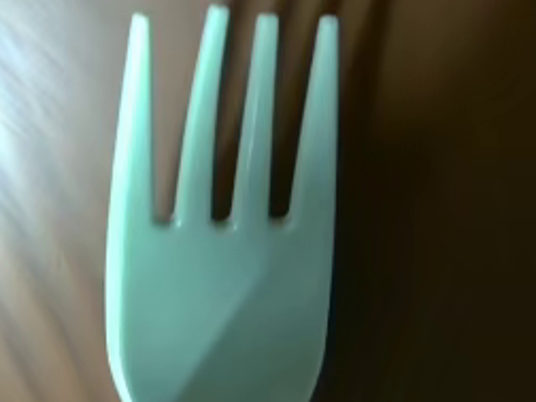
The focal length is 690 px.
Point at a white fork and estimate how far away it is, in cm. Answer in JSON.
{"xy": [215, 286], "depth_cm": 8.0}
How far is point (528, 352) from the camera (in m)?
0.095
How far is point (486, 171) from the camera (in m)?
0.083
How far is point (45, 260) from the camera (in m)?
0.092
